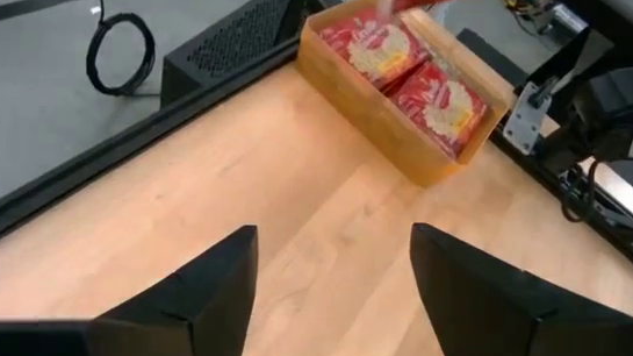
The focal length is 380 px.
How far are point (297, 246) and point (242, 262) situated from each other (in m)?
0.286

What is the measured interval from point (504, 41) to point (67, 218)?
3103 millimetres

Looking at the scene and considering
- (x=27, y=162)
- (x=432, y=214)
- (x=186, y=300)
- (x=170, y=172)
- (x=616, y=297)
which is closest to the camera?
(x=186, y=300)

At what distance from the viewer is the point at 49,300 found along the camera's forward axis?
0.265 m

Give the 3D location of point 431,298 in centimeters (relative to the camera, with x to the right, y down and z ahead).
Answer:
(2.8, 2.9, 9.3)

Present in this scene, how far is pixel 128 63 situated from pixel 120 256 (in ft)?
4.091

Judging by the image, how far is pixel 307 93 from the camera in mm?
474

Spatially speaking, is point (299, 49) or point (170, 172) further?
point (299, 49)

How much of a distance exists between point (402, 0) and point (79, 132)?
3.940 feet

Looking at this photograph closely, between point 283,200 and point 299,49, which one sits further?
point 299,49

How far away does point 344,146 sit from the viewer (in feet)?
1.492

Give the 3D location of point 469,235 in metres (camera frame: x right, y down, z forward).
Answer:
(0.185, 0.069, 0.461)

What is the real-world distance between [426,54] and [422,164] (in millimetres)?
179

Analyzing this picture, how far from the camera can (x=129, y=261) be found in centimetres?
29.9

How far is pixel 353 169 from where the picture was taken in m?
0.441

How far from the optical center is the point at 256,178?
1.262 feet

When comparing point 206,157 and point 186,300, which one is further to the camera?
point 206,157

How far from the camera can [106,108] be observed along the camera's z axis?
127.1 centimetres

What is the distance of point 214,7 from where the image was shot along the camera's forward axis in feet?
5.706

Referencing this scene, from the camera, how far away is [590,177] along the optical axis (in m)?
0.568

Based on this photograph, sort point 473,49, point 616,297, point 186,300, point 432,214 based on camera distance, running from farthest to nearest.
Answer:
point 473,49
point 616,297
point 432,214
point 186,300

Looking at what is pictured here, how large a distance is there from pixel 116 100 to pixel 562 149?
132.5 cm

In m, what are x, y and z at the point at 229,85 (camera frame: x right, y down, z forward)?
(-0.097, -0.102, 0.413)
